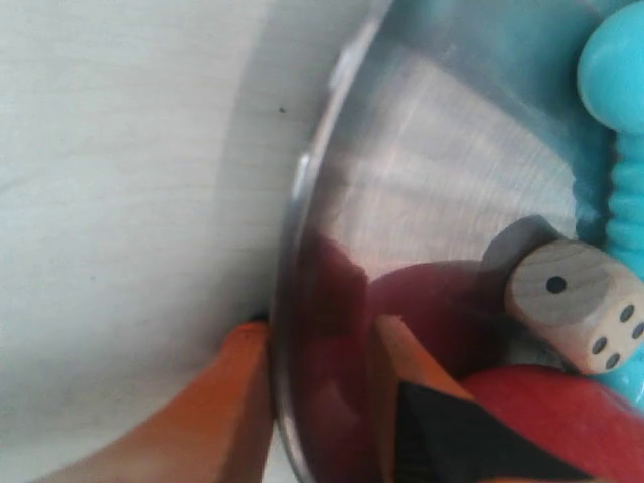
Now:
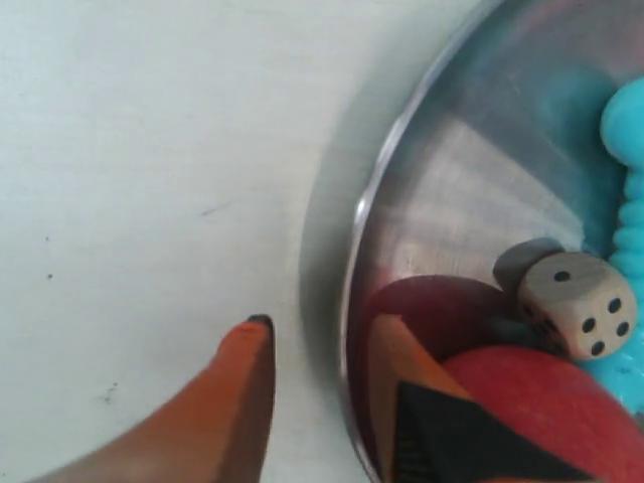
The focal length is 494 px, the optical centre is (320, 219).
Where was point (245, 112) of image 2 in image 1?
[79, 17]
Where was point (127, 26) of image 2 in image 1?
out of view
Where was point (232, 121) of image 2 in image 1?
[58, 33]
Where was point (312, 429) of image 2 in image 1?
hidden
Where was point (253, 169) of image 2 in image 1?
[107, 116]
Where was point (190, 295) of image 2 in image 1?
[25, 315]
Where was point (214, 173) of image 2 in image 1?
[37, 125]
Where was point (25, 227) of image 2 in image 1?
out of view
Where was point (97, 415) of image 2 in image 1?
out of view
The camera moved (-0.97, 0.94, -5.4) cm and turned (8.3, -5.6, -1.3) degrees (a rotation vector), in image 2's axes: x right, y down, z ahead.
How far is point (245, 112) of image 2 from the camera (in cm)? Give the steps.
Same point in image 1: (79, 17)
Lens distortion: small
With the camera's turn undone = (79, 17) rotated by (-8.3, 5.6, 1.3) degrees = (149, 98)
Parallax in x = 149 - 245 = -96 px
Pixels from centre = 149 - 320 = -171 px
Depth = (focal length × move right - pixels from centre × move ahead) / parallax = (494 × (-0.97) - (-171) × (-5.4)) / (-96) = (-479.18 - 923.4) / (-96) = -1402.58 / (-96) = 14.6 cm
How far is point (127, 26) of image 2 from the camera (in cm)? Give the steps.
Same point in image 1: out of view, so can't triangulate
Depth by eye ≈ 13.3 cm
